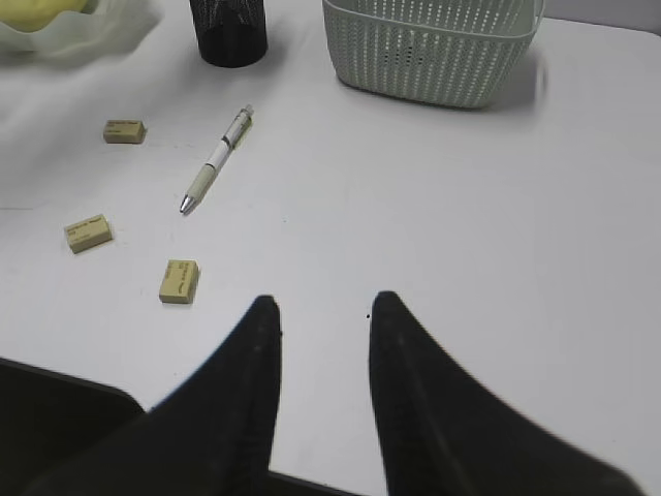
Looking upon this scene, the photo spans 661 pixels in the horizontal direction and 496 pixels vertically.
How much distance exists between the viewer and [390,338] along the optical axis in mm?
96

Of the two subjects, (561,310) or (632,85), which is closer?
(561,310)

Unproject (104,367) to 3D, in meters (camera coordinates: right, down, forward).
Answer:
(-0.150, 0.091, 0.337)

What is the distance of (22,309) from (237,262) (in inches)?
5.97

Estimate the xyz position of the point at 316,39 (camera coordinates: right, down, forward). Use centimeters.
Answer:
(-1.8, -21.2, 57.1)

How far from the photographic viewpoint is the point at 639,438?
314mm

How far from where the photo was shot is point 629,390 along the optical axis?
1.091ft

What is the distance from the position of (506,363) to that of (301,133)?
267mm

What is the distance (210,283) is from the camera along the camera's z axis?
1.230ft

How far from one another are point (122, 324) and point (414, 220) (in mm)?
233

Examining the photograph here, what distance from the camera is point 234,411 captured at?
0.237 ft

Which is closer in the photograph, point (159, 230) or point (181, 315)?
point (181, 315)

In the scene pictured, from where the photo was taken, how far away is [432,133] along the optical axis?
478mm

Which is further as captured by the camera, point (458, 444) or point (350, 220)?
point (350, 220)

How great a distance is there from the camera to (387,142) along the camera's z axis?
0.47 meters

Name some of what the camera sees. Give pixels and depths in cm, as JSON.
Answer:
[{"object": "basket", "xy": [434, 47], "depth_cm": 44.8}, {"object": "pen", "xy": [216, 158], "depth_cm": 44.8}]

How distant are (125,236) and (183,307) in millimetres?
84

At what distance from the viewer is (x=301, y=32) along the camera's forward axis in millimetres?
579
